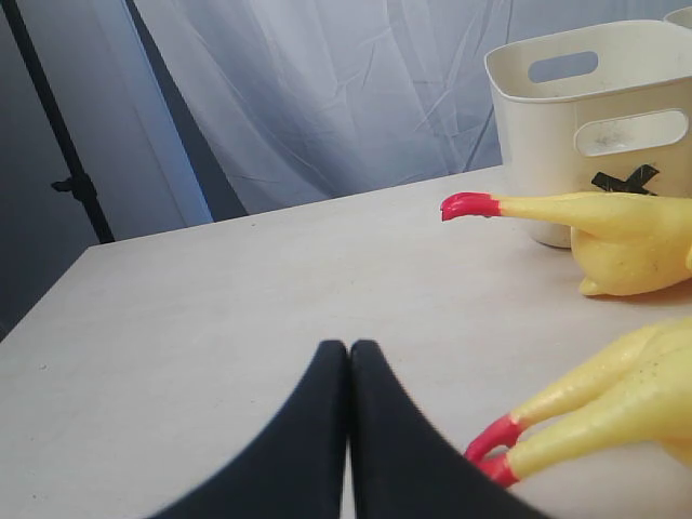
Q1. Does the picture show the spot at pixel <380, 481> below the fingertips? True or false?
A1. true

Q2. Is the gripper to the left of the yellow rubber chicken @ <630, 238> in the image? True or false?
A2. true

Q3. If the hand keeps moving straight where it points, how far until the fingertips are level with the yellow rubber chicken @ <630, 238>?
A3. 255mm

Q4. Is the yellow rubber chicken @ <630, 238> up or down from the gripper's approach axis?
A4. down

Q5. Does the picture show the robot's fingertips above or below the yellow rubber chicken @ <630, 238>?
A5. below

